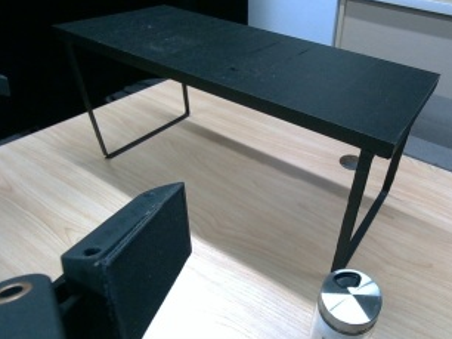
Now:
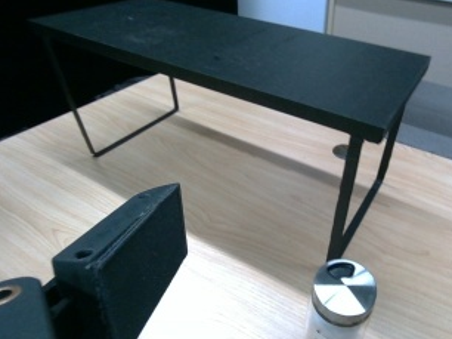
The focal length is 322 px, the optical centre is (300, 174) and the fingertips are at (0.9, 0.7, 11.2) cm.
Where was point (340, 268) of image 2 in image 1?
[346, 277]
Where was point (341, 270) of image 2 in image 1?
[348, 279]
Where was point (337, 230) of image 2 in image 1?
[344, 240]
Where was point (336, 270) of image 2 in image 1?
[342, 279]
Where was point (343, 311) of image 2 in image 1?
[349, 320]
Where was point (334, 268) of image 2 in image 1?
[341, 277]
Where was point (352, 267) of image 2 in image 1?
[358, 277]
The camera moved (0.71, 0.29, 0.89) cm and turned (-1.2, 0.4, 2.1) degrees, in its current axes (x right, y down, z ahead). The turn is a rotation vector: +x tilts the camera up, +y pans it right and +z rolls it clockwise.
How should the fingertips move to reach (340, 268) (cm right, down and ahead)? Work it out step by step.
Match in image 1: (346, 277)
Lens distortion: small
With the camera's turn undone = (346, 277) rotated by (1.2, -0.4, -2.1) degrees = (347, 268)
Disparity in x = 347 - 340 = 7 px, too small to triangulate
Depth by eye ≈ 25.7 cm
Right of the camera = (x - centre x) · depth / focal length = (340 - 300) · 25.7 / 322 = 3.2 cm
Down from the camera = (y - centre y) · depth / focal length = (268 - 174) · 25.7 / 322 = 7.5 cm
Offset = (right, down, depth) - fingertips = (3.2, 7.5, 25.7) - (0.9, 0.7, 11.2) = (2.3, 6.8, 14.5) cm
Is that point where the fingertips would close? no
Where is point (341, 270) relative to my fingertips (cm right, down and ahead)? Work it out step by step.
Match in image 1: (348, 279)
Lens distortion: small
With the camera's turn undone = (348, 279) rotated by (1.2, -0.4, -2.1) degrees = (349, 270)
Disparity in x = 349 - 341 = 8 px, too small to triangulate
Depth by eye ≈ 25.6 cm
Right of the camera = (x - centre x) · depth / focal length = (341 - 300) · 25.6 / 322 = 3.3 cm
Down from the camera = (y - centre y) · depth / focal length = (270 - 174) · 25.6 / 322 = 7.6 cm
Offset = (right, down, depth) - fingertips = (3.3, 7.6, 25.6) - (0.9, 0.7, 11.2) = (2.4, 6.9, 14.4) cm
Is that point where the fingertips would close? no
